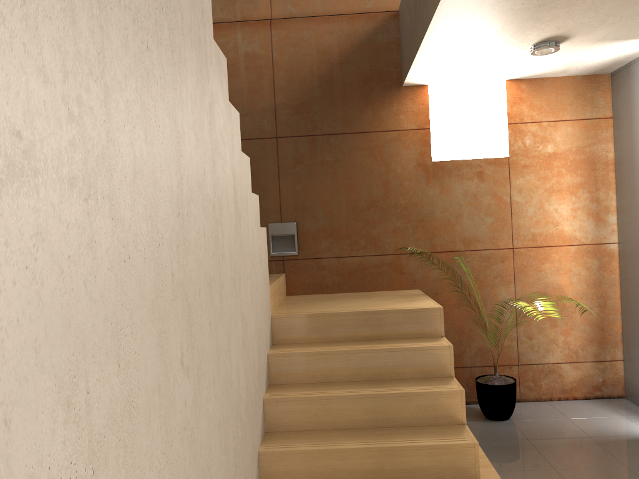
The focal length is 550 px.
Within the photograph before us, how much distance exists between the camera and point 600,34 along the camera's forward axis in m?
3.35

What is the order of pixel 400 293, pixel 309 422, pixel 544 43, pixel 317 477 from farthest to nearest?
pixel 400 293, pixel 544 43, pixel 309 422, pixel 317 477

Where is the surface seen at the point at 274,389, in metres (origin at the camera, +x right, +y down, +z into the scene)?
(-0.25, 0.83, 3.05)

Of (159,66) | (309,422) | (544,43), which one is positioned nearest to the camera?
(159,66)

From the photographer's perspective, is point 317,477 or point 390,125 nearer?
point 317,477

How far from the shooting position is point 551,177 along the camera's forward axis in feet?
14.1

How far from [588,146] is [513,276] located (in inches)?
45.8

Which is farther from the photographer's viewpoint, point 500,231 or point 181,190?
point 500,231

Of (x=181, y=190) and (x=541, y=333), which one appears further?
(x=541, y=333)

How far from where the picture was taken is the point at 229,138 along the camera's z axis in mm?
2357

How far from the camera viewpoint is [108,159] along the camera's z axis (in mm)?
1083

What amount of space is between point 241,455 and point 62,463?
1.51 meters

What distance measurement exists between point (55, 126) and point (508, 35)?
3.03 m

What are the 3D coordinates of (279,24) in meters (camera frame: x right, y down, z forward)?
(-0.31, -1.70, 4.36)

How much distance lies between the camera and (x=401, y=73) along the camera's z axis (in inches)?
171

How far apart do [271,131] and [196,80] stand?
258 cm

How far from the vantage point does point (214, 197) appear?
2.00 m

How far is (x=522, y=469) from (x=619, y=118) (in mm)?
2679

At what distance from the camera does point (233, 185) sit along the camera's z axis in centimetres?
237

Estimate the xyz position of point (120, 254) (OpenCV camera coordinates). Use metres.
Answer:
(-0.40, 0.03, 1.11)

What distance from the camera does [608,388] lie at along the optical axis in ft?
14.2

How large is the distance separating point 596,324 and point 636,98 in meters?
1.70

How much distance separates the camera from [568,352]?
433 centimetres
